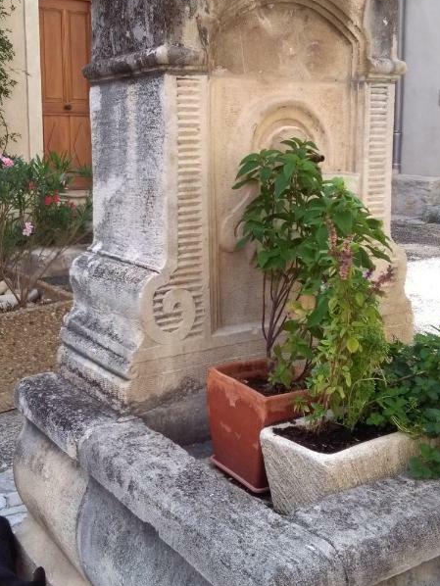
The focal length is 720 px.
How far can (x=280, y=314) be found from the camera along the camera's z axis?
7.68 ft

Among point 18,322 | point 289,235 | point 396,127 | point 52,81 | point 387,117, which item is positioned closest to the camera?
point 289,235

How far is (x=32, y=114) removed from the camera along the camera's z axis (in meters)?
6.76

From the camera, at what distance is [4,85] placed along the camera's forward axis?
646cm

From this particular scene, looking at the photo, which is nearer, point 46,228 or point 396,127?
point 46,228

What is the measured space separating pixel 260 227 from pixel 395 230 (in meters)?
6.58

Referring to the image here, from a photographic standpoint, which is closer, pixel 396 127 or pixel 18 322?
pixel 18 322

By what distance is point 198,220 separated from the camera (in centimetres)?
222

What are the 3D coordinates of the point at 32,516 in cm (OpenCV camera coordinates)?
(-62, 74, 241)

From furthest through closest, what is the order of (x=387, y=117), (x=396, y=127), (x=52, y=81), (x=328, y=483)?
(x=396, y=127), (x=52, y=81), (x=387, y=117), (x=328, y=483)

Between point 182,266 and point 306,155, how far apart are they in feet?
1.66

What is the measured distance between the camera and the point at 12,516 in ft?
9.07

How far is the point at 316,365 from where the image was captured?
6.54 feet

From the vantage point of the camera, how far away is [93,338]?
7.78 ft

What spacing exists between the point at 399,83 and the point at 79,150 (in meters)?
4.73

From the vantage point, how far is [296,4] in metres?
2.39

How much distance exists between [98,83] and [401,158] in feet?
25.7

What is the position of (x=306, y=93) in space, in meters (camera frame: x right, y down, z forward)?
(0.30, -0.70, 2.49)

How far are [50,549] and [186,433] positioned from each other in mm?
545

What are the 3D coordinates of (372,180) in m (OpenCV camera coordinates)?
(0.57, -0.42, 2.68)

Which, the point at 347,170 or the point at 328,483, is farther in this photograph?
the point at 347,170

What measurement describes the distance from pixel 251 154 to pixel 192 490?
102 cm

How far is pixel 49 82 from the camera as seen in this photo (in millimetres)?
6964
